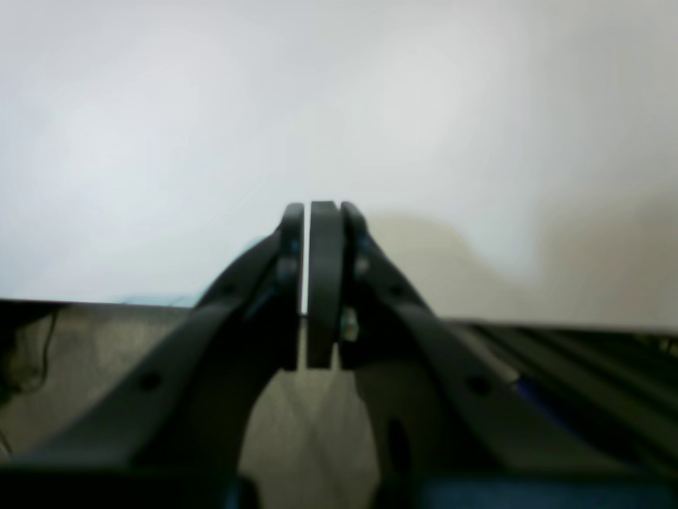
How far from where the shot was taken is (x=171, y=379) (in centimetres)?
6.0

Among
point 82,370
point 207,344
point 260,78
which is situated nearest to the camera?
point 207,344

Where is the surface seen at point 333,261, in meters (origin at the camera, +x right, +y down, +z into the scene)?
(-0.001, 0.002, 0.090)

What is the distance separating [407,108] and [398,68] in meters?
0.015

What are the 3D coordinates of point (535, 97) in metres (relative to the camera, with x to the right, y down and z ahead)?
(0.078, -0.062, 0.155)

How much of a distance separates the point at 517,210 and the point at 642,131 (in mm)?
58

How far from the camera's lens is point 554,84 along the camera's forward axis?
15.5cm

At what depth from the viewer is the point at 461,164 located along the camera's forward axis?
0.517 feet

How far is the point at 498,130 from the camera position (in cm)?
15.6

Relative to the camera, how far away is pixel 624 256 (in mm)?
165

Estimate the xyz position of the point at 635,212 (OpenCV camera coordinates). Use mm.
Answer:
(123, -17, 163)

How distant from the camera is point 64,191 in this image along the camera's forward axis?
15.3cm

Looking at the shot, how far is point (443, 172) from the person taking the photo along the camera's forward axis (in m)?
0.158

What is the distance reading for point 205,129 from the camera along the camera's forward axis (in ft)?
0.501

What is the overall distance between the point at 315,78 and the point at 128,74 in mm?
74

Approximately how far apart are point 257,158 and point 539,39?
0.393ft

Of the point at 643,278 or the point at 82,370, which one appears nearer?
the point at 643,278

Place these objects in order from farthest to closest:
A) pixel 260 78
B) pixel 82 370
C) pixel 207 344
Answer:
pixel 82 370 > pixel 260 78 > pixel 207 344

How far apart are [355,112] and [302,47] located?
0.106ft

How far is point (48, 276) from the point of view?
0.155 metres

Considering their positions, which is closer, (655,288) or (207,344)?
(207,344)

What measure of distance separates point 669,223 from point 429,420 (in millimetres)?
162

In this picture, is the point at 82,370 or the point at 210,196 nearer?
the point at 210,196
